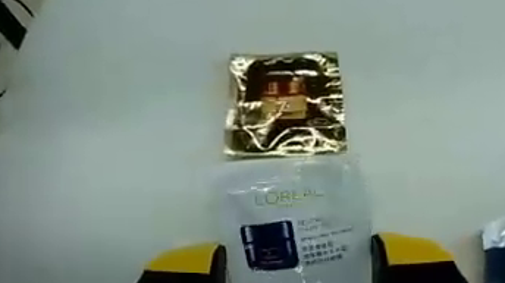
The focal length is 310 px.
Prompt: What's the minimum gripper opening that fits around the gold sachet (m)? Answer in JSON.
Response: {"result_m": 0.060}

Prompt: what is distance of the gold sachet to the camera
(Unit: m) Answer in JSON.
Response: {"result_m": 0.167}

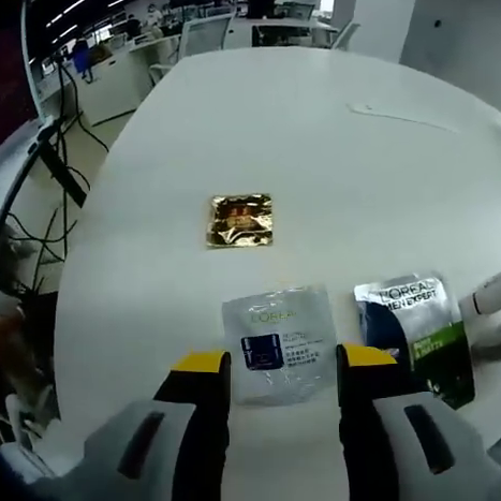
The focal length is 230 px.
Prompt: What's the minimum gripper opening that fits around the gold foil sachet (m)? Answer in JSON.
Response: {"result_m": 0.062}

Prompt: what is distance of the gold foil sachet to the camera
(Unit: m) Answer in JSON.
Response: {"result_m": 0.224}

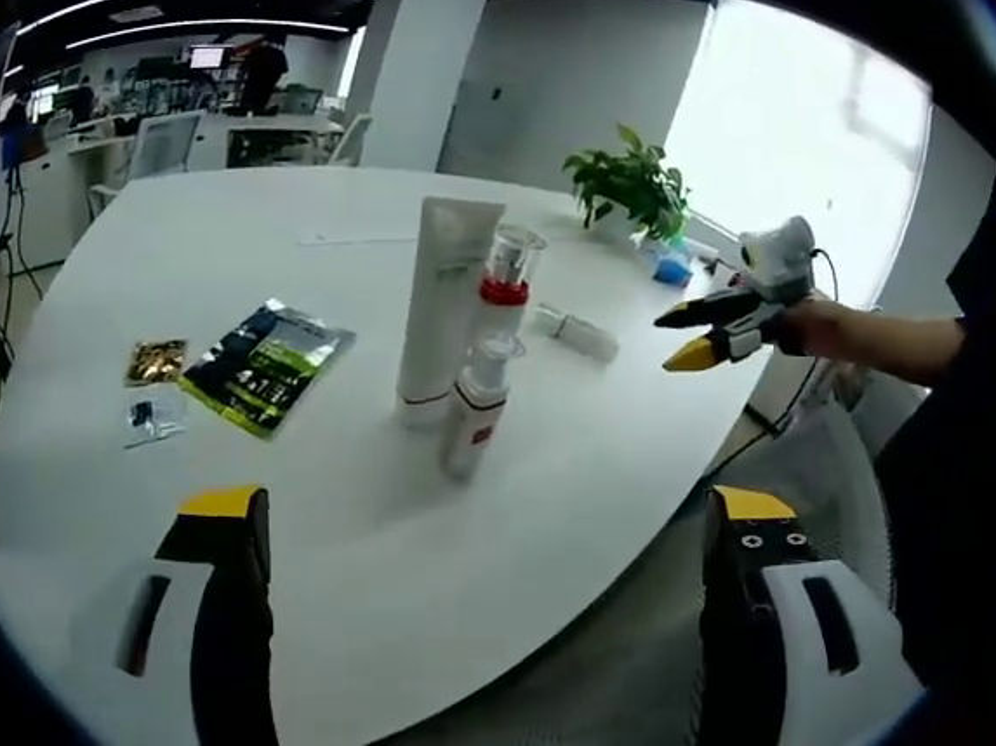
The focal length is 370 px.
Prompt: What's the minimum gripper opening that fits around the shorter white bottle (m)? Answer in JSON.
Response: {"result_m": 0.035}

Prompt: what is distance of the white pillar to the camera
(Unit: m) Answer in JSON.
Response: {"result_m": 2.551}

